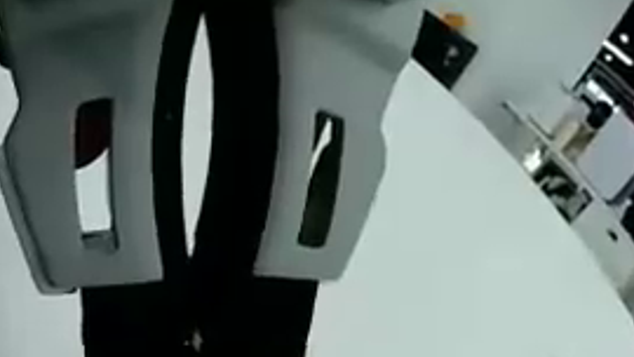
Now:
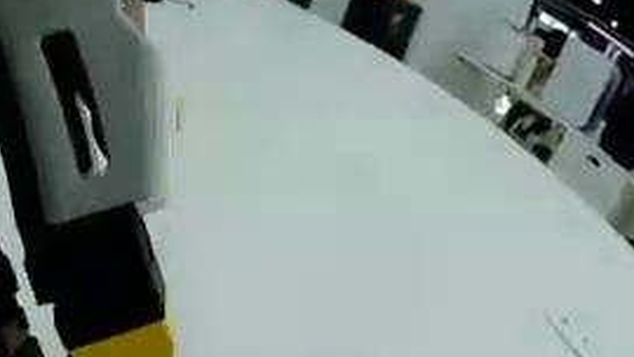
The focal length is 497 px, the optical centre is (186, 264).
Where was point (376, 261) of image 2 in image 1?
[414, 277]
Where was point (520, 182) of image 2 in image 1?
[546, 236]
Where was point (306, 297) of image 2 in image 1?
[349, 295]
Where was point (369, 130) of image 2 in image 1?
[419, 152]
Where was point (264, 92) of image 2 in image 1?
hidden
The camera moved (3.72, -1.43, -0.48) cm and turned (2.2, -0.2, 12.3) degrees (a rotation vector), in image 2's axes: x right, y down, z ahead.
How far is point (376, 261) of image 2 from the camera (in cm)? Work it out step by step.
In image 1: (414, 277)
Lens distortion: too large to triangulate
Depth by eye ≈ 41.8 cm
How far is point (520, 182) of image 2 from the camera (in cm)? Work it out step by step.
In image 1: (546, 236)
Lens distortion: too large to triangulate
Depth by eye ≈ 76.2 cm
